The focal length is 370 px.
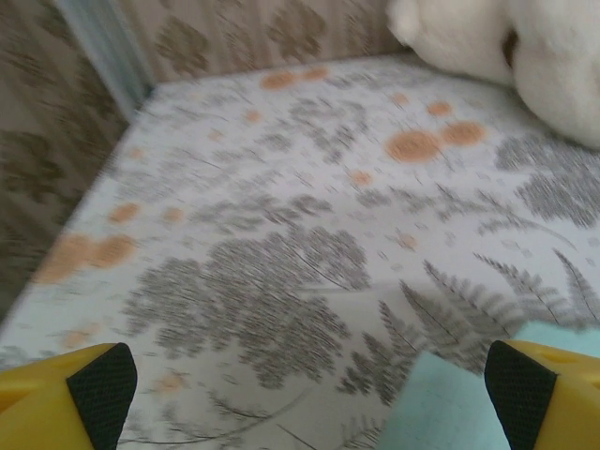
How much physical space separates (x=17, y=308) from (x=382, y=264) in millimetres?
248

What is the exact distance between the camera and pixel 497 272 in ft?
0.673

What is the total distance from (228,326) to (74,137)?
1.017 ft

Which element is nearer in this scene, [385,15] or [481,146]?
[481,146]

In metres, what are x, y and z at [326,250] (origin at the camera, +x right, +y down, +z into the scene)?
(0.015, 0.016, 0.236)

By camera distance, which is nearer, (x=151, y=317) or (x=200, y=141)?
(x=151, y=317)

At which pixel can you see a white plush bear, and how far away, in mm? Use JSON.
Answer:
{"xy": [525, 56], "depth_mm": 234}

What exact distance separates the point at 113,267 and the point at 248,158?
0.443ft

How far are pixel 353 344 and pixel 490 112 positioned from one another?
0.225 meters

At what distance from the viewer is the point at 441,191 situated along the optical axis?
0.252 m

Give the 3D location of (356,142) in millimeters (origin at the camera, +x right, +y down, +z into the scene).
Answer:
(44, -68, 301)

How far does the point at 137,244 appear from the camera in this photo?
0.269 meters

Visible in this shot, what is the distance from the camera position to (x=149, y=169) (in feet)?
1.078

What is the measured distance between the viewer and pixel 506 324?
186 millimetres

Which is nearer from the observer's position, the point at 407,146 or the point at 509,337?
the point at 509,337

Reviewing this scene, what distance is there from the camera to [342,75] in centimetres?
37.6

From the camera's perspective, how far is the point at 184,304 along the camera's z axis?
0.748 ft

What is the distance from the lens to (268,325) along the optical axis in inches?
8.22
